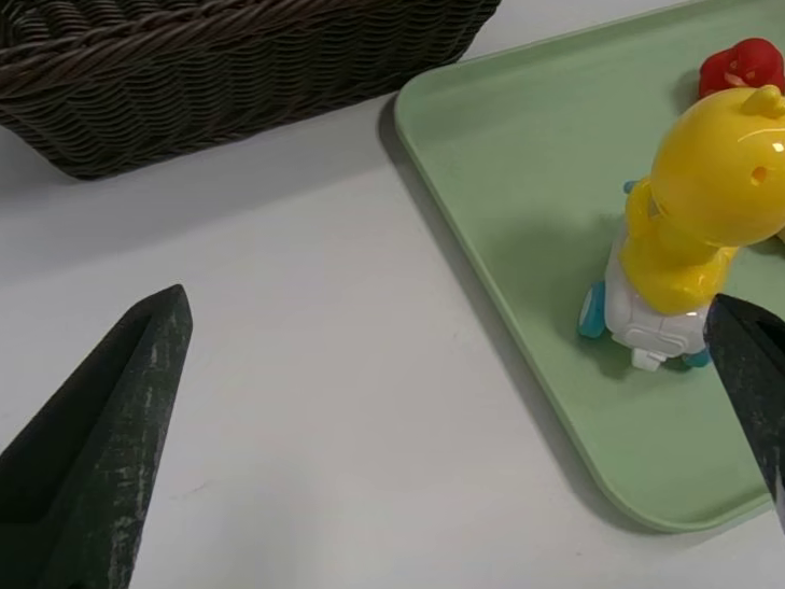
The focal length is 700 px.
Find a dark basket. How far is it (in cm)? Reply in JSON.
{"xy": [137, 51], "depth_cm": 25.9}
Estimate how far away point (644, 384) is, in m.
0.30
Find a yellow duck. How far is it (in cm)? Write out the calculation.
Pixel: (716, 201)
Opposite edges: (660, 145), (758, 240)
Size in the image = sqrt((758 - 660)^2 + (240 - 145)^2) = 136 px
True size ≈ 4.7 cm
Distance from the camera = focal length * true size / size in the image = 700 * 4.7 / 136 = 24.2 cm
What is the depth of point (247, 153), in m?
0.36
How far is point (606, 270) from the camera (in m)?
0.30
